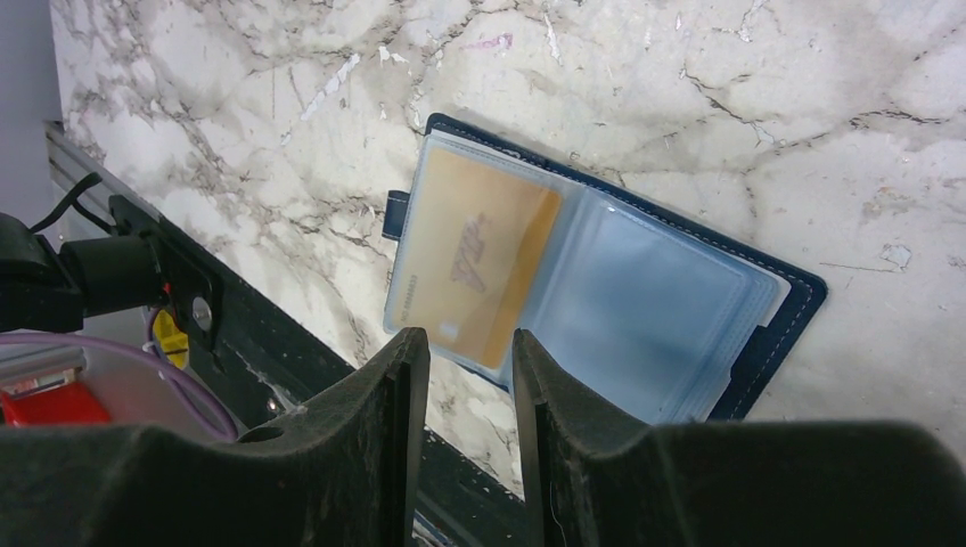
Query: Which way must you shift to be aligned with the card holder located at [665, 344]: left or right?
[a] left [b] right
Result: [b]
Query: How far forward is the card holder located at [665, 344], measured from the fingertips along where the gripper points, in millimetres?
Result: 9 mm
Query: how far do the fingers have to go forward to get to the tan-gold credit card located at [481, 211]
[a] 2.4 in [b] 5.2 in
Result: [a]
